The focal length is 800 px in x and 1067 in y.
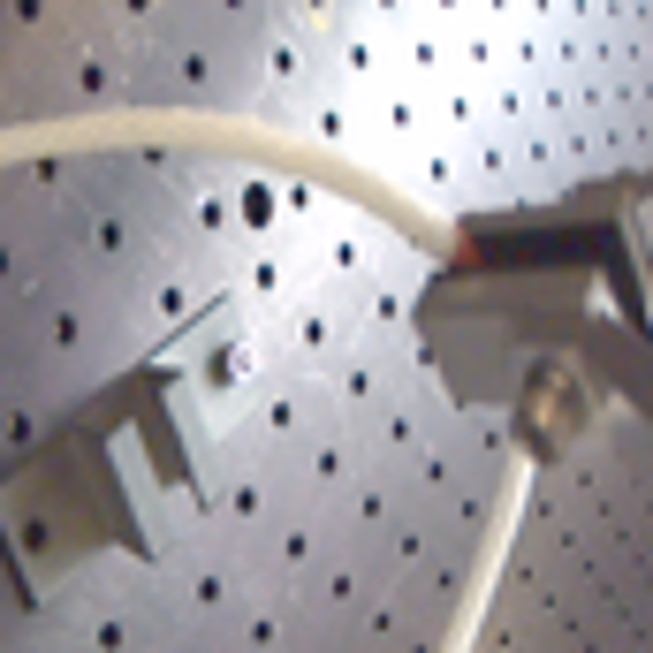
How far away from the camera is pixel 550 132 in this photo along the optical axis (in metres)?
0.361

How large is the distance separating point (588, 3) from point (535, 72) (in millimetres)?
62

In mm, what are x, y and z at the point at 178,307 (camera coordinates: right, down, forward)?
(-46, -4, 244)

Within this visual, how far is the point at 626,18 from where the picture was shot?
411 millimetres

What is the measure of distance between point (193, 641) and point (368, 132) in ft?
0.485

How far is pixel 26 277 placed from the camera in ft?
0.687

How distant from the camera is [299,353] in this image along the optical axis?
270mm

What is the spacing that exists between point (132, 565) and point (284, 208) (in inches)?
3.96

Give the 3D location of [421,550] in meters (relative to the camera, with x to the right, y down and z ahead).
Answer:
(0.038, 0.066, 0.310)

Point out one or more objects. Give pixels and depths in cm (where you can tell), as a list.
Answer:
- bracket (132, 474): 20.0 cm
- cable (56, 140)

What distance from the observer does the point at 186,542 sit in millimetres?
243

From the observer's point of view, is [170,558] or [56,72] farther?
[170,558]

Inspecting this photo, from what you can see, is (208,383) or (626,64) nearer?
(208,383)

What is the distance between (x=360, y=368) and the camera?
0.943 feet

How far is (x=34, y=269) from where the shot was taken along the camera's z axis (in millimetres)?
211

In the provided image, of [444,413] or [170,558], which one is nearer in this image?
[170,558]

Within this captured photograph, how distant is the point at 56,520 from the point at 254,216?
0.104 meters

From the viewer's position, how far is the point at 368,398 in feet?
0.950
